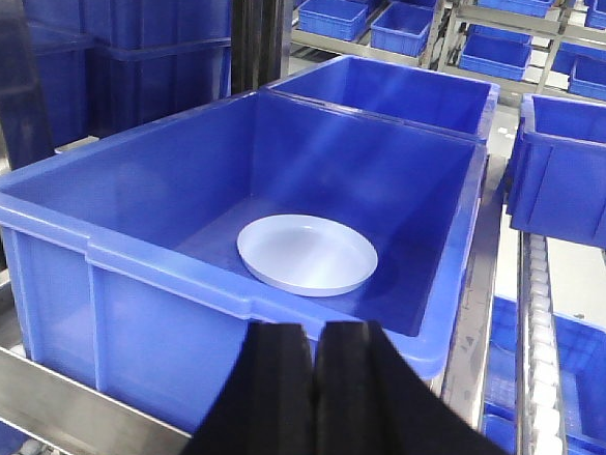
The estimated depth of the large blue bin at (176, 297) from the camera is 35.1 cm.
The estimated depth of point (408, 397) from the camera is 8.5 cm.
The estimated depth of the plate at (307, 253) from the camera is 66.2 cm.
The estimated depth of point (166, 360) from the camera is 38.9 cm.
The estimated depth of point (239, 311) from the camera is 31.1 cm.
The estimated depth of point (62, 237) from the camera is 35.5 cm.
